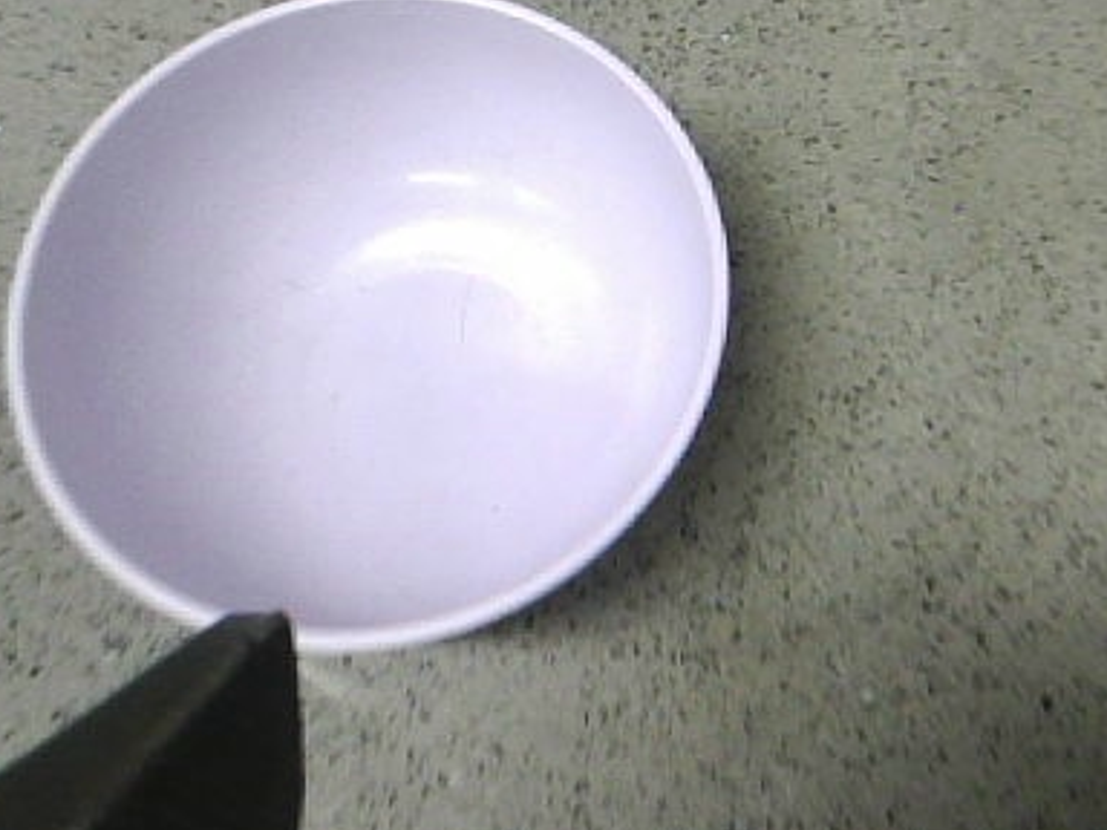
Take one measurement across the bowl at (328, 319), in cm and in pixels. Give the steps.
Physical size ≈ 13.5 cm
Edge pixels: (10, 319), (725, 319)
Size in the image = 725 − 10 = 715 px
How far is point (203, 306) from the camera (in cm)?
30.6
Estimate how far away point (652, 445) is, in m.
0.278
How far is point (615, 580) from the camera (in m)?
0.304
